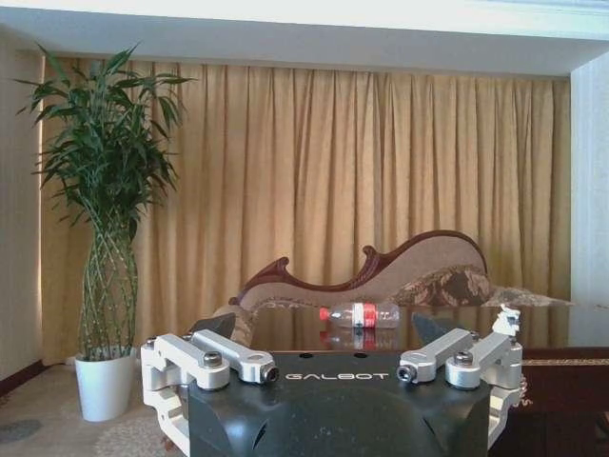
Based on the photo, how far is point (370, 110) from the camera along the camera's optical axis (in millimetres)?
3000

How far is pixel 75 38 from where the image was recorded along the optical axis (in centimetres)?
240.2

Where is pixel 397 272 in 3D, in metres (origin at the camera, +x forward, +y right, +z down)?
(2.442, 0.596, 0.255)

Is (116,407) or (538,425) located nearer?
(538,425)

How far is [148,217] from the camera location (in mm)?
2850

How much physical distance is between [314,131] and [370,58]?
0.68 m

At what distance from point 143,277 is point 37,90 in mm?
1372

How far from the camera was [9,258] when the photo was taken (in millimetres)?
2487

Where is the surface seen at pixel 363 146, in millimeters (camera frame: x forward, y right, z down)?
(3001, 466, -701)

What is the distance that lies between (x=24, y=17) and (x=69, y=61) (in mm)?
632

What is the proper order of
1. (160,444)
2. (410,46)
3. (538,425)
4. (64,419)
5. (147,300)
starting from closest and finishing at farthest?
(538,425), (160,444), (64,419), (410,46), (147,300)

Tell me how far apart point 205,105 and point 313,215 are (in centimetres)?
120.6

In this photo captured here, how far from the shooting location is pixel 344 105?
9.879 feet

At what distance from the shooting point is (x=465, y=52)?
251.8 centimetres

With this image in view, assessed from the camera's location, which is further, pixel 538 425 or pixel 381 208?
pixel 381 208

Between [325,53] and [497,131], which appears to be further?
[497,131]

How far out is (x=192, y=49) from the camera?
8.399 ft

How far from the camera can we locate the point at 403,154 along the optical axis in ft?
10.01

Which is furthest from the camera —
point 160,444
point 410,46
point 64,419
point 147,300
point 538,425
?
point 147,300

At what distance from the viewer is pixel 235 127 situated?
2930 millimetres

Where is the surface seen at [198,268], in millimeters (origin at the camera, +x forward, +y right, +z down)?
(2922, -838, 276)

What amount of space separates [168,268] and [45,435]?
4.039ft

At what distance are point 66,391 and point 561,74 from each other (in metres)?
4.24
